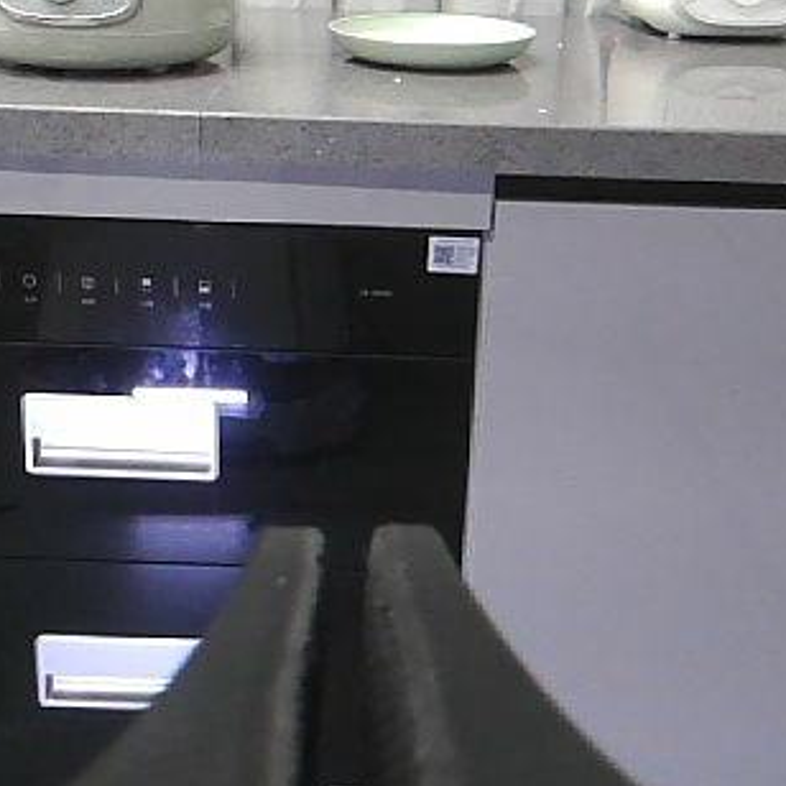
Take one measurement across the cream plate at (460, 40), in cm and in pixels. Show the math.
Physical span ≈ 17.7 cm
Edge pixels: (338, 40), (532, 40)
Span in pixels = 532 - 338 = 194 px
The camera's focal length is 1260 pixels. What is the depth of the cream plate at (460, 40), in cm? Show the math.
Distance from the camera = focal length · physical span / span in pixels = 1260 · 17.7 / 194 = 115.0 cm
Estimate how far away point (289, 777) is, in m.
0.090
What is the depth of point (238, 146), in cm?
96.1
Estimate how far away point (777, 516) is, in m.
1.070
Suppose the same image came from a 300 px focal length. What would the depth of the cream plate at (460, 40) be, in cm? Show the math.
Distance from the camera = focal length · physical span / span in pixels = 300 · 17.7 / 194 = 27.4 cm
